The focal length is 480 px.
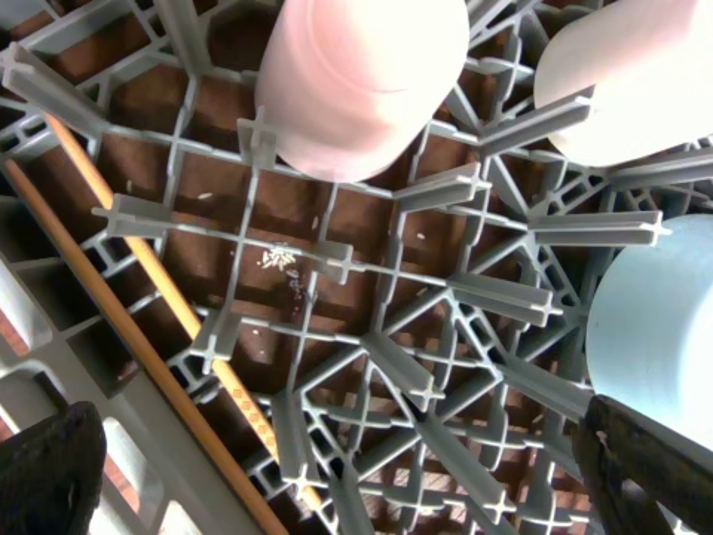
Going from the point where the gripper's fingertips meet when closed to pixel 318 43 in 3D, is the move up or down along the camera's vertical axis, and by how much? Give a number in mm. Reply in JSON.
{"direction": "up", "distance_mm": 99}

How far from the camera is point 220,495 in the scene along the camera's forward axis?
0.704 ft

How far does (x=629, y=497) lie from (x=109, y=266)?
8.38 inches

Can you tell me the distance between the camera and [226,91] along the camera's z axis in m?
0.238

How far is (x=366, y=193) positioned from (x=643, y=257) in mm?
132

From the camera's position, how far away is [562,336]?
266 mm

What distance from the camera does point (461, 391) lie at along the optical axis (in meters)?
0.261

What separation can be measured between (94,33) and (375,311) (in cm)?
19.1

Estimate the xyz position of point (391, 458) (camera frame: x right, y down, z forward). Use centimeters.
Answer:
(1.8, 9.9, 25.0)

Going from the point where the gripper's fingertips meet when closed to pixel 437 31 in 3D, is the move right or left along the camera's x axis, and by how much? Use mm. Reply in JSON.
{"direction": "right", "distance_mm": 29}

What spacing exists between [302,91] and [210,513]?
0.554 feet

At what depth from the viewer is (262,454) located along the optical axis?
241 mm

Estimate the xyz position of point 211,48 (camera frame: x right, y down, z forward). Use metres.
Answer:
(-0.072, -0.108, 0.233)

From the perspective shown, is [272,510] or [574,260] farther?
[574,260]

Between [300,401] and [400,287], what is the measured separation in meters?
0.077

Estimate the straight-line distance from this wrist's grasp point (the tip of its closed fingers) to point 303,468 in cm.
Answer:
8.4

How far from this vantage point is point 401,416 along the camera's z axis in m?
0.252

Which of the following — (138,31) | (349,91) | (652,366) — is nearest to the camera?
(349,91)

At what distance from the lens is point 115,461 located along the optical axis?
186mm

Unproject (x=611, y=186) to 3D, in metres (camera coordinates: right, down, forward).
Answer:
(0.137, -0.044, 0.265)

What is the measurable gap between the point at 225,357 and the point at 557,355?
7.43 inches

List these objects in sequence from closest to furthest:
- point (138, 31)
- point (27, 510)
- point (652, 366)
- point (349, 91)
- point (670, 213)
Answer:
1. point (27, 510)
2. point (349, 91)
3. point (652, 366)
4. point (138, 31)
5. point (670, 213)

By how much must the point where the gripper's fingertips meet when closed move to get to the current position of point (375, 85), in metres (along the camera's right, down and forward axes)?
(0.010, -0.088, 0.047)

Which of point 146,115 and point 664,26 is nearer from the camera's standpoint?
point 664,26

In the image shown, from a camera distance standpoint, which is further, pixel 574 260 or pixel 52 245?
pixel 574 260

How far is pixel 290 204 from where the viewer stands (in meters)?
0.247

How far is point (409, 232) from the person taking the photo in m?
0.261
